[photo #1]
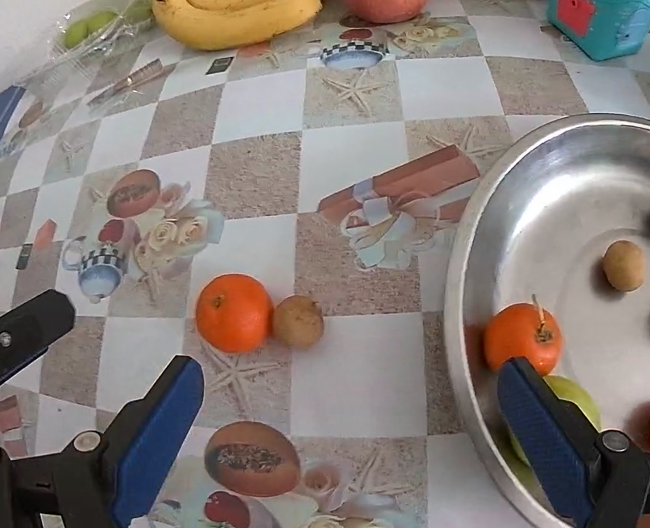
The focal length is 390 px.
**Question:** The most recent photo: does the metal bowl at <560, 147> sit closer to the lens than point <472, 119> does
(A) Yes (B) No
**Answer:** (A)

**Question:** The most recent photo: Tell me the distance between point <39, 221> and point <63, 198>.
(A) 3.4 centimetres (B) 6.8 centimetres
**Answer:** (A)

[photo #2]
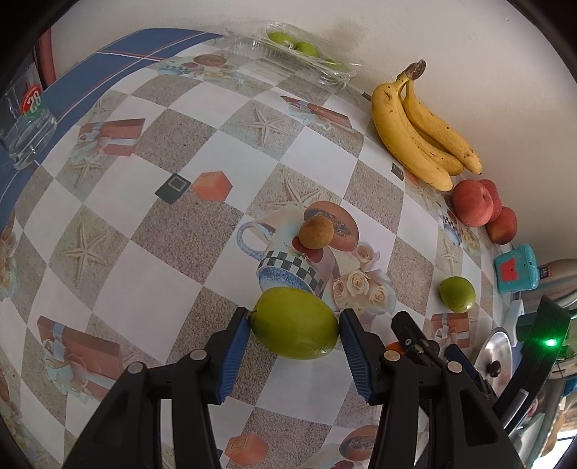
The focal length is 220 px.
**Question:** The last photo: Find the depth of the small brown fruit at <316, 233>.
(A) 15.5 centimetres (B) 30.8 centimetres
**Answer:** (A)

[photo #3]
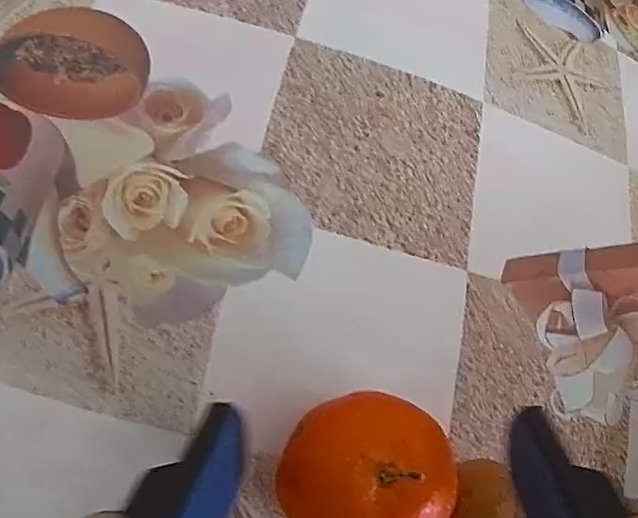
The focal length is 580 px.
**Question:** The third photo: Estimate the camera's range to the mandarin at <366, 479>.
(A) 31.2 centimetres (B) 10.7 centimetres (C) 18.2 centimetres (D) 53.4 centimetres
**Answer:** (B)

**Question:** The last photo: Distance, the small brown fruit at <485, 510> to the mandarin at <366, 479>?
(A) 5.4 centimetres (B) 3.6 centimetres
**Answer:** (B)

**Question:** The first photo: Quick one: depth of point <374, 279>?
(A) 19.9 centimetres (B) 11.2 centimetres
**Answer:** (A)

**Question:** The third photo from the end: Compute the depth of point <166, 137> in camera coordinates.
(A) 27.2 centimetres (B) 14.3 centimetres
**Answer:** (A)

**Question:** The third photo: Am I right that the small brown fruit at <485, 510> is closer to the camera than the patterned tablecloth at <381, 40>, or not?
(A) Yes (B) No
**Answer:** (A)

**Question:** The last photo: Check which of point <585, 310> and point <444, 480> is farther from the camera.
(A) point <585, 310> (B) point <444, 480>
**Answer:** (A)

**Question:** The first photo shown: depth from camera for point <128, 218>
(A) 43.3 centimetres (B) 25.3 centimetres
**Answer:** (B)

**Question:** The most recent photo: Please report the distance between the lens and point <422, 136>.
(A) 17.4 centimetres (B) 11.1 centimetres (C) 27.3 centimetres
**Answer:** (A)

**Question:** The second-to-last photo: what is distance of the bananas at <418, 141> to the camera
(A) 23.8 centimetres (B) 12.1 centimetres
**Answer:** (A)

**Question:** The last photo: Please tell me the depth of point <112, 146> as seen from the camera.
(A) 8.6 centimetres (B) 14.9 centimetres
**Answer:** (B)

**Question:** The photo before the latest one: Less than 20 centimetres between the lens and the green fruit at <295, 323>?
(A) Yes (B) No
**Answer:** (A)

